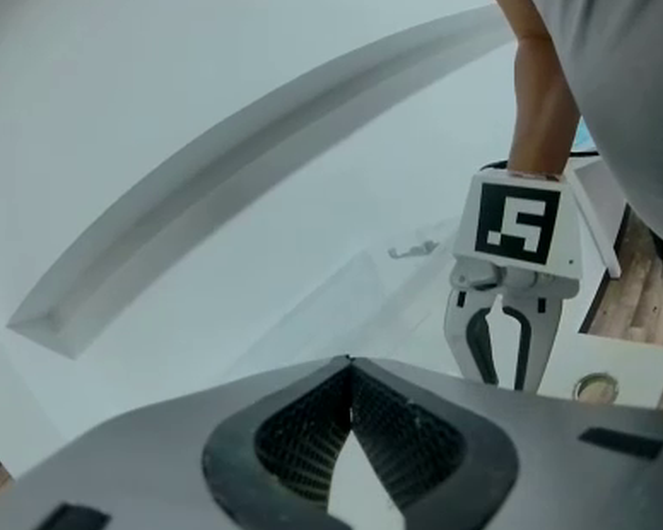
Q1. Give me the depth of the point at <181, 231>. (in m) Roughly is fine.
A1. 0.60 meters

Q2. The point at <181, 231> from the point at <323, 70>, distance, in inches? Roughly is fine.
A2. 21 inches

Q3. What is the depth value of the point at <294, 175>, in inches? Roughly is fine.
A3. 25 inches

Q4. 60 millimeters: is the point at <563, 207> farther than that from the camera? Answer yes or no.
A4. yes

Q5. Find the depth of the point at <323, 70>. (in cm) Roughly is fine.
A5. 53 centimeters

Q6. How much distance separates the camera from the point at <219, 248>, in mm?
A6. 616 millimeters

